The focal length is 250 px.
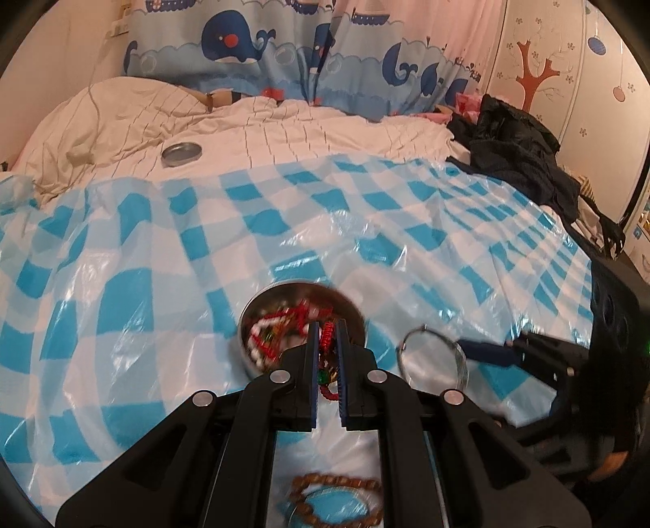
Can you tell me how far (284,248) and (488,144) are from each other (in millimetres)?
824

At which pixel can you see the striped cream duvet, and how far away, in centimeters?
[325,130], 63.6 centimeters

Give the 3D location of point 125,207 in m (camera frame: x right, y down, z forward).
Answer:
(-0.218, -0.064, 0.208)

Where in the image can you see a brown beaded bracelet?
(336, 496)

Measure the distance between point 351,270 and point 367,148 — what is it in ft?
1.700

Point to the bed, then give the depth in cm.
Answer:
(284, 134), 59.9 cm

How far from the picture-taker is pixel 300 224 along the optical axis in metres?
0.319

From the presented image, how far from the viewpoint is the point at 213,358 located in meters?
0.184

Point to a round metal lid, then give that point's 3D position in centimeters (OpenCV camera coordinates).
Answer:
(181, 154), at (-32.2, -25.0, 46.3)

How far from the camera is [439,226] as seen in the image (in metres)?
0.361

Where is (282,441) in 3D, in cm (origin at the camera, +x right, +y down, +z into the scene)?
(-3.0, 13.3, 15.2)

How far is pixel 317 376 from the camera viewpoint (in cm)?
8.1

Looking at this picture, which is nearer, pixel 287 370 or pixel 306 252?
pixel 287 370

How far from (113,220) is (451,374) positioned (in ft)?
1.292

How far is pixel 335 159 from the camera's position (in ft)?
1.600

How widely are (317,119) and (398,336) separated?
0.756 metres

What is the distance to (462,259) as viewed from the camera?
31.1 centimetres

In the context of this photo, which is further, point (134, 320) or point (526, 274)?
point (526, 274)

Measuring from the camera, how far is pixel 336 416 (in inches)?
6.84

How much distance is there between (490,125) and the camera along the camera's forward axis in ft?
2.312

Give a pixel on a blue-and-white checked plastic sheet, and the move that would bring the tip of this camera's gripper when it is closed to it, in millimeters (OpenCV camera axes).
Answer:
(163, 264), offset (-142, -35, 60)
